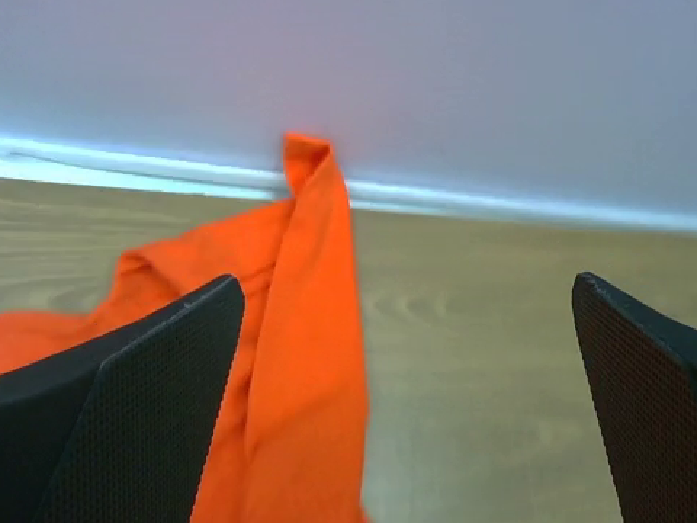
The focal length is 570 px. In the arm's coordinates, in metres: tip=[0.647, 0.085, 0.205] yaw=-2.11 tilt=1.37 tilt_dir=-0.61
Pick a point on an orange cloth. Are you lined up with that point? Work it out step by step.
Orange cloth: pixel (282, 474)
Spot straight below the gripper: (316, 399)
Offset right in the image ≈ -0.013 m
Offset up in the image ≈ -0.035 m
Image right, in the arm's axes = (cos(yaw), sin(yaw)) = (cos(-2.11), sin(-2.11)) = (-0.513, -0.858)
Image up, in the arm's axes = (-sin(yaw), cos(yaw)) = (0.858, -0.513)
Move = offset right · image right + offset up · image up = -0.013 · (-0.513, -0.858) + (-0.035) · (0.858, -0.513) = (-0.023, 0.029) m
Target = tip + move = (0.647, 0.085) + (-0.023, 0.029) = (0.624, 0.114) m
Length of the move = √((-0.023)² + 0.029²) = 0.037 m
Lined up (within 0.02 m)? 0.037 ≥ 0.02, so no
